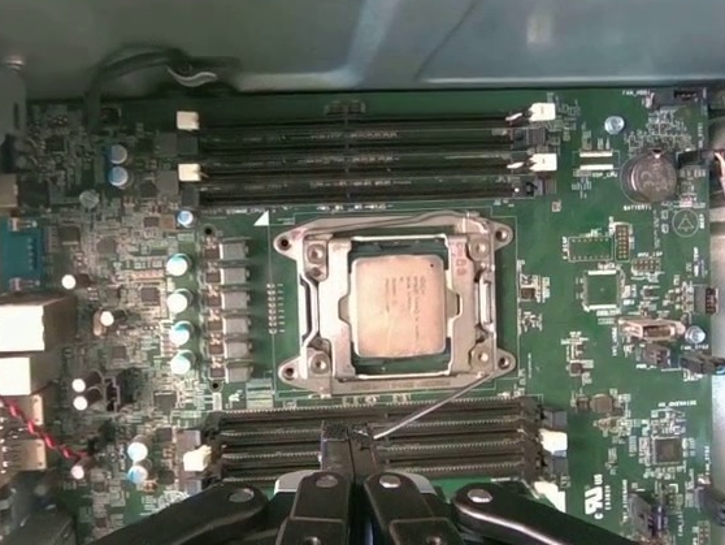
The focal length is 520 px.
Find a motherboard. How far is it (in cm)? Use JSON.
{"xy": [283, 264], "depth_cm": 22.1}
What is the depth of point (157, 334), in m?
0.22
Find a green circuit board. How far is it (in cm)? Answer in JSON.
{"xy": [598, 258], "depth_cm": 22.7}
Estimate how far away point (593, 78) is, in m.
0.22
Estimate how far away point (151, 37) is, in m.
0.16
